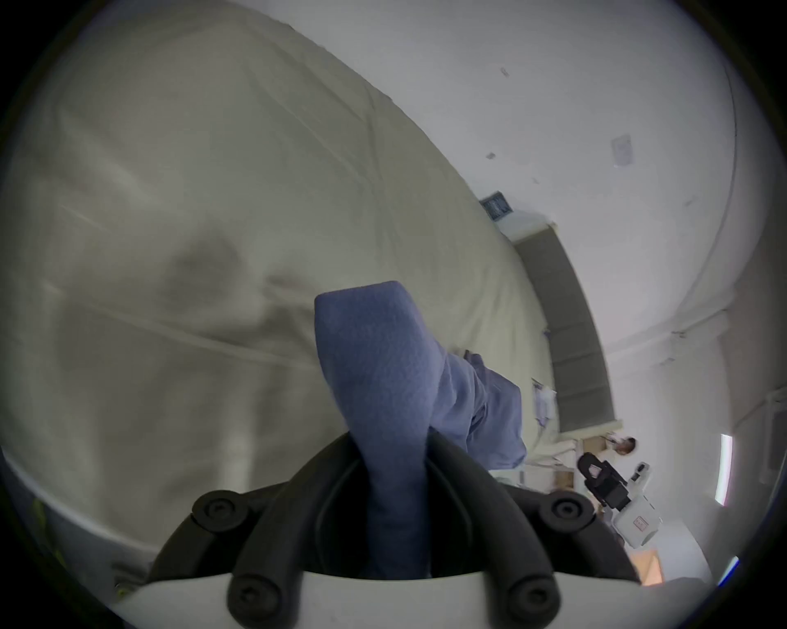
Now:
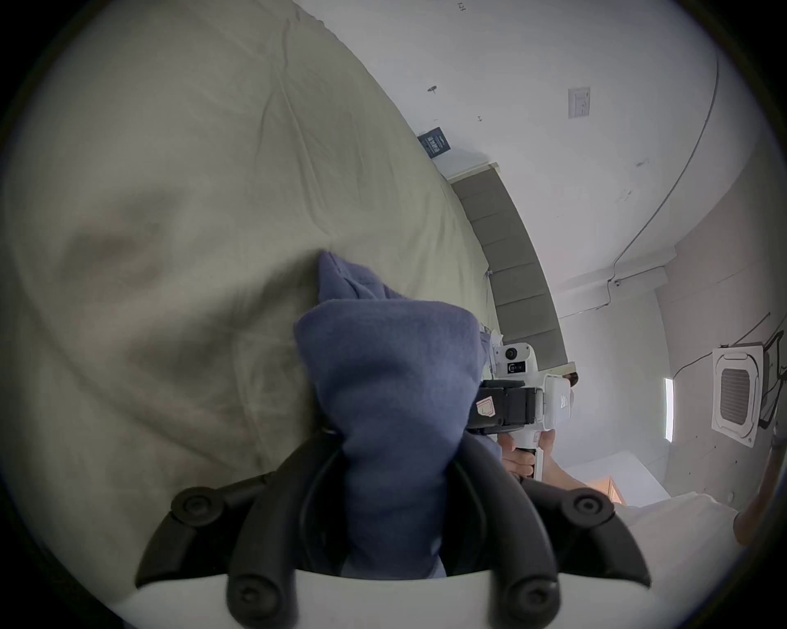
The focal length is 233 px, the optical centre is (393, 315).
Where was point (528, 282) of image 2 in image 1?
[581, 340]
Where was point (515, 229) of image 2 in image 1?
[571, 287]
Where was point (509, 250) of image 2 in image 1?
[565, 308]
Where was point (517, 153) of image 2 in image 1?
[574, 211]
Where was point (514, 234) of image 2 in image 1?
[570, 293]
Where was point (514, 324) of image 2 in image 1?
[566, 380]
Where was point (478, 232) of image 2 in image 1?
[538, 291]
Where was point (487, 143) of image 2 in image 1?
[544, 204]
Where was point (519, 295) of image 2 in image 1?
[572, 352]
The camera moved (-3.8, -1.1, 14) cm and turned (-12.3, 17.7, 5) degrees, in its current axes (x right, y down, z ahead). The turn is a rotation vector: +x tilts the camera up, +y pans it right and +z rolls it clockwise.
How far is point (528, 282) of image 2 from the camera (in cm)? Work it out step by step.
Match in image 1: (581, 340)
Lens distortion: too large to triangulate
Depth ≈ 96.7 cm
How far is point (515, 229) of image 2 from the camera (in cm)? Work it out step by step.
Match in image 1: (571, 287)
Lens distortion: too large to triangulate
Depth ≈ 102.3 cm
